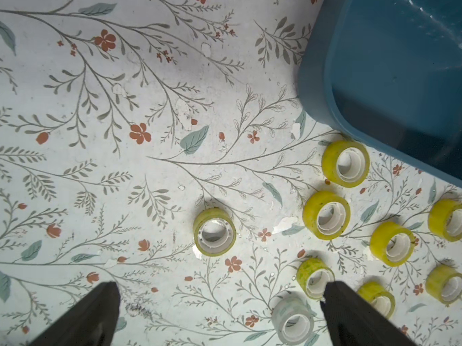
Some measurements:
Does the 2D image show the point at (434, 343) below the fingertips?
Yes.
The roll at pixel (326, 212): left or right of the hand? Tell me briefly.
Easy: right.
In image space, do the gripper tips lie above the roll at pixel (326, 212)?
No.
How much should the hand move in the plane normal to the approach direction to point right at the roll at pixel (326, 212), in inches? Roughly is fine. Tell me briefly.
You'd move 5 in to the right and 3 in down.
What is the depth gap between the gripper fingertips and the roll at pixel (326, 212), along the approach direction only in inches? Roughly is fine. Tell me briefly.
6 in in the pointing direction.
